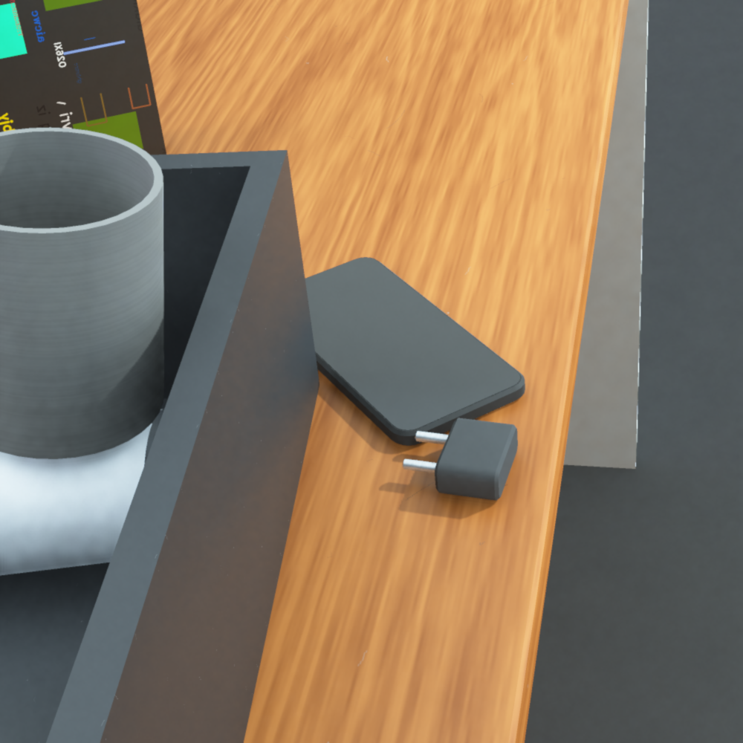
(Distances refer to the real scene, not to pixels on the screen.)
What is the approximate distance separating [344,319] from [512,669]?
22.9 cm

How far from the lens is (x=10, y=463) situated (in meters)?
0.50

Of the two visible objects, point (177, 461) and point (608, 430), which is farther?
point (608, 430)

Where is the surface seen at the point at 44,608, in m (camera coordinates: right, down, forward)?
(-0.125, 0.091, 0.535)

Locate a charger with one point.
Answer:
(470,458)

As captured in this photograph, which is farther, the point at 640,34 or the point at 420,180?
the point at 640,34

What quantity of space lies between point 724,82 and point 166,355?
1.81m

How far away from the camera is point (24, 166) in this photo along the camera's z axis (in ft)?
1.66

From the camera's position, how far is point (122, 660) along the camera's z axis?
1.147ft

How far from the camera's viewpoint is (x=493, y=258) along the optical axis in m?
0.72

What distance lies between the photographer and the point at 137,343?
0.48m

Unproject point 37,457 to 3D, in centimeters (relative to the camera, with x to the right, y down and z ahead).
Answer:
(-11.7, 3.0, 49.1)

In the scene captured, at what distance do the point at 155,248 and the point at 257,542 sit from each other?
0.11 meters

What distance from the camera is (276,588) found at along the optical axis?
536 mm

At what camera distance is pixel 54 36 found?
0.78 metres

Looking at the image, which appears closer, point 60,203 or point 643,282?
point 60,203

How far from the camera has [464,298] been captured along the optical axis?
0.69 metres

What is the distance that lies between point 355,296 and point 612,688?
27.12 inches
